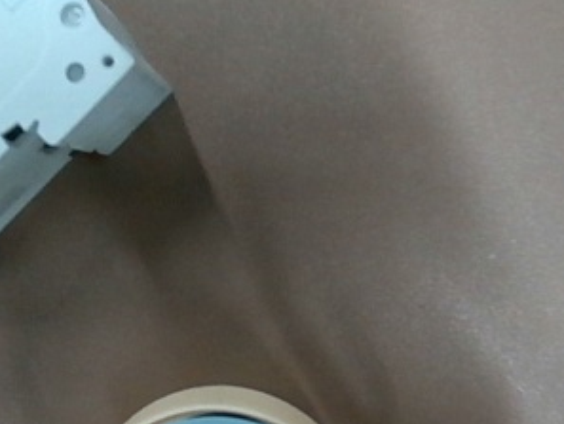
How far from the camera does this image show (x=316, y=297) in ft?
0.515

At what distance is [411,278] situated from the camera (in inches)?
6.15

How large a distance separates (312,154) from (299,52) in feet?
0.070

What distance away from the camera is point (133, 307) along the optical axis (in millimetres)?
158

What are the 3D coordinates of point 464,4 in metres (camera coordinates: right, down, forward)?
(0.037, -0.042, 0.155)

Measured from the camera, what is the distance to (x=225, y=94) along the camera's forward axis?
0.156 meters

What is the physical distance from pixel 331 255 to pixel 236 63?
0.148 ft

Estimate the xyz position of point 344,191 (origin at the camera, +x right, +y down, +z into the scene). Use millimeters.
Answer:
(13, -4, 156)

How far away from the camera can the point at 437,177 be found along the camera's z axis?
15.6 cm

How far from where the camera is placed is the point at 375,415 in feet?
0.515

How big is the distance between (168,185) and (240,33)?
35mm

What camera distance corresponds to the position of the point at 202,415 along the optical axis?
148 mm

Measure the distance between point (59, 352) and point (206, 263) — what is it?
0.038 meters

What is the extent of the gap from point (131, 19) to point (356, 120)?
0.052 m

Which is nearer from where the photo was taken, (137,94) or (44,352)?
(137,94)

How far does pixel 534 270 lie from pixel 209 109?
76mm

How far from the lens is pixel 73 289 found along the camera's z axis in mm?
158

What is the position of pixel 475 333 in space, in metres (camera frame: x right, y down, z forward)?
(0.041, 0.026, 0.156)

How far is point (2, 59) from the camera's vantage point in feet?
0.403

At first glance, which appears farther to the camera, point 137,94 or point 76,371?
point 76,371
